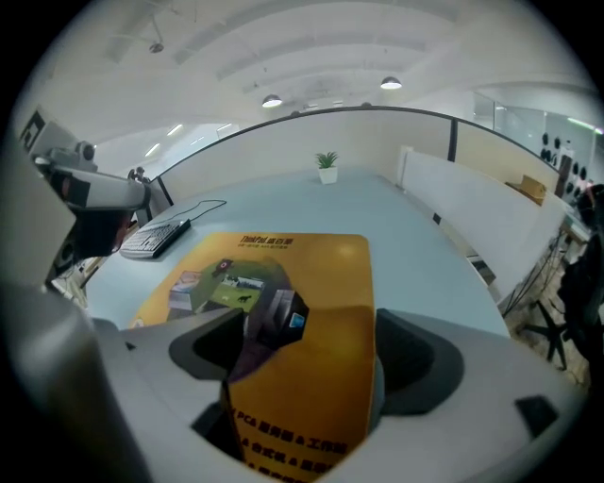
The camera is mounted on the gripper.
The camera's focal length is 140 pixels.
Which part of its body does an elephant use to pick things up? An elephant uses its trunk to pick things up.
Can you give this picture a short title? Robot gripper above a pale tabletop
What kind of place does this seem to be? It looks like an indoor office or workshop space with white walls and hanging lamps.
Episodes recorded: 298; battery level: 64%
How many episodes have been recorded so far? So far, 298 episodes have been recorded.
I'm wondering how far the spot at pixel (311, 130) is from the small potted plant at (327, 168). Just about 12.7 in.
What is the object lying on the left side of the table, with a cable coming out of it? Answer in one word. Keyboard
